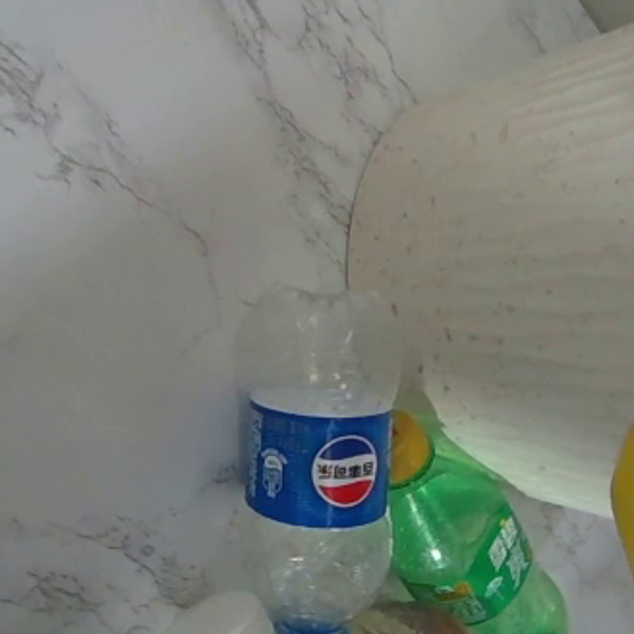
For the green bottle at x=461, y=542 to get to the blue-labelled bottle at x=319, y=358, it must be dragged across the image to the left.
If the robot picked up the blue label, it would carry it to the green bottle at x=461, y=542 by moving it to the right in the frame.
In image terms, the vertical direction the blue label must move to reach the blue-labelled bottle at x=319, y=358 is up.
